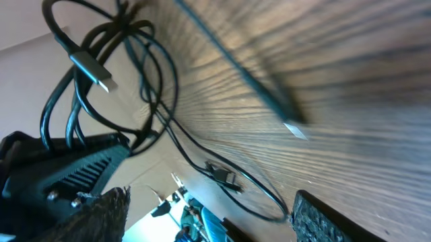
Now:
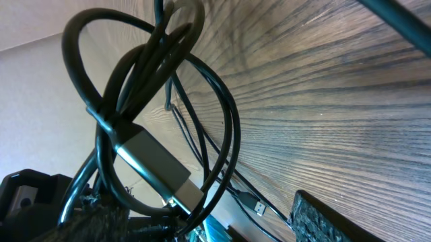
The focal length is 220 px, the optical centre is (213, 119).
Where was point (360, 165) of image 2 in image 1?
[325, 145]
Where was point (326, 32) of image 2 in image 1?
[278, 15]
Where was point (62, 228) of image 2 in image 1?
on the gripper
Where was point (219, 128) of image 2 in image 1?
[201, 121]
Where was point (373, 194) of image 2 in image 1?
[340, 172]
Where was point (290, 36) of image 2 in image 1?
[248, 22]
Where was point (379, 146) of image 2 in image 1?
[338, 125]
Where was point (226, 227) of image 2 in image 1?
[222, 220]
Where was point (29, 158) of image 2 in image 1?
hidden
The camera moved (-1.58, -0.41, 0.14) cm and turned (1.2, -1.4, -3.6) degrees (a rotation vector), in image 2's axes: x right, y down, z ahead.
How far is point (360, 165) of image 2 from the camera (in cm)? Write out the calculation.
Match in image 1: (325, 145)
Lens distortion: small
Without the rotation = (325, 145) rotated by (-1.2, 1.4, 3.6) degrees = (330, 157)
Shift in x = 330 - 360 = -30 px
Pixels from centre = 330 - 213 = 117 px
Depth = (focal length * move right - pixels from centre * move ahead) / shift = (220 * (-1.58) - 117 * 0.14) / (-30) = (-347.6 - 16.38) / (-30) = -363.98 / (-30) = 12.1 cm
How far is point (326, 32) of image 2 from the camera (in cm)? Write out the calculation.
Match in image 1: (278, 15)
Lens distortion: small
Without the rotation = (278, 15) rotated by (-1.2, 1.4, 3.6) degrees = (290, 24)
Shift in x = 290 - 326 = -36 px
Pixels from centre = 290 - 213 = 77 px
Depth = (focal length * move right - pixels from centre * move ahead) / shift = (220 * (-1.58) - 77 * 0.14) / (-36) = (-347.6 - 10.78) / (-36) = -358.38 / (-36) = 10.0 cm
